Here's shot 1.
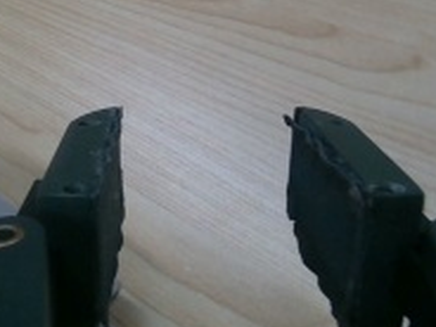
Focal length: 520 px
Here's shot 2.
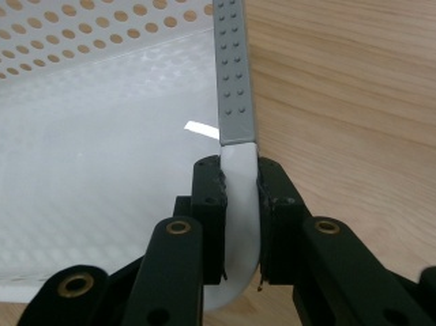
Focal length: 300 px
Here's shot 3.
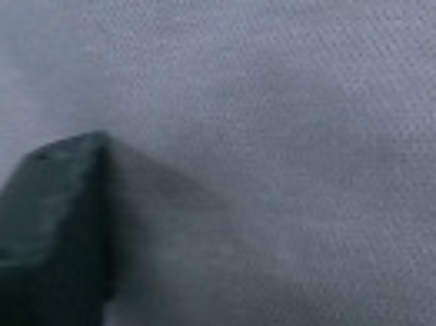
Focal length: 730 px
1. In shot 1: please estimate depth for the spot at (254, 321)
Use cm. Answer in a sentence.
Relative to the camera, the spot at (254, 321) sits at a depth of 16.9 centimeters.
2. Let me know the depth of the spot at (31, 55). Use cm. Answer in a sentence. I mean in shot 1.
The range from the camera to the spot at (31, 55) is 22.9 centimeters.
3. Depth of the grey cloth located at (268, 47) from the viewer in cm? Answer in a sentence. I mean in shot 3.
From where the picture was taken, the grey cloth located at (268, 47) is about 9.0 centimeters away.
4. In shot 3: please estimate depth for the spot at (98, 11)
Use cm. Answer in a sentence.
The estimated depth of the spot at (98, 11) from the camera is 10.8 centimeters.
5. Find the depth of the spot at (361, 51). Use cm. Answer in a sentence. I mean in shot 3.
The camera's distance to the spot at (361, 51) comes out to 8.4 centimeters.
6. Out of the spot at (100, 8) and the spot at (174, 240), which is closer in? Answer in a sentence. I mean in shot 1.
From the camera's viewpoint, the closer of the spot at (100, 8) and the spot at (174, 240) is the spot at (174, 240).
